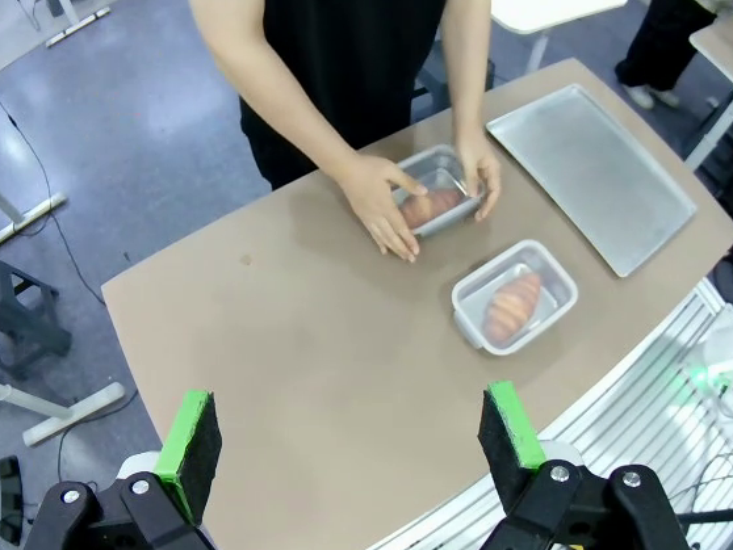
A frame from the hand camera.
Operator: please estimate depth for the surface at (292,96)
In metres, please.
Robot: 0.655
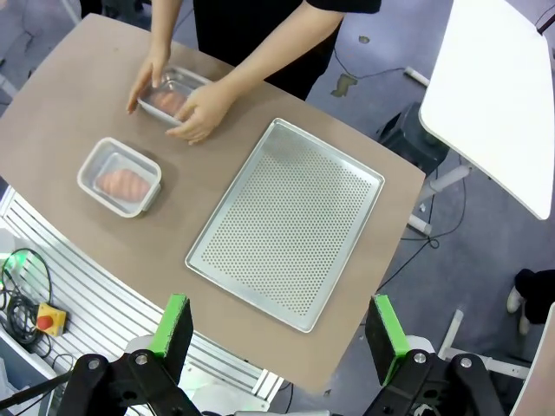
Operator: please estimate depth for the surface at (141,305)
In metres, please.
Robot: 0.748
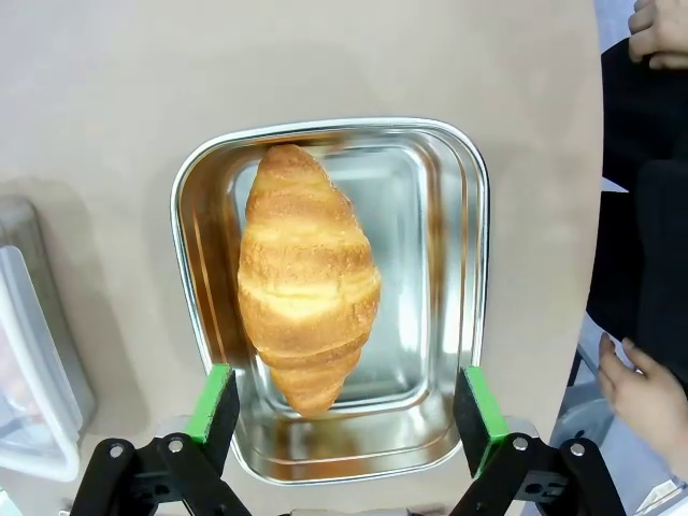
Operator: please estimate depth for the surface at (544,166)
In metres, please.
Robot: 0.201
